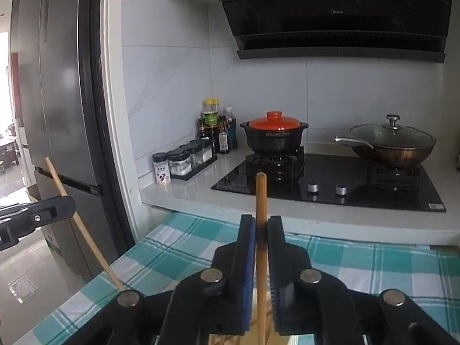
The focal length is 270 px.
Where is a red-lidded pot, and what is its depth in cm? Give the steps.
Location: (275, 133)
Edges: (245, 133), (302, 133)
Size in the image = 302 - 245 = 57 px
Physical size: about 20.0 cm
Depth = focal length * physical size / size in the image = 270 * 20.0 / 57 = 94.7 cm
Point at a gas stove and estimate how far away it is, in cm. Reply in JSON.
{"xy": [299, 176], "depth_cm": 94.0}
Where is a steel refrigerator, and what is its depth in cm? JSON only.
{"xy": [56, 48], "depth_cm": 81.5}
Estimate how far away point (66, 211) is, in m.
0.183
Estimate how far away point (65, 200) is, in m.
0.186
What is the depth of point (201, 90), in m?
1.239
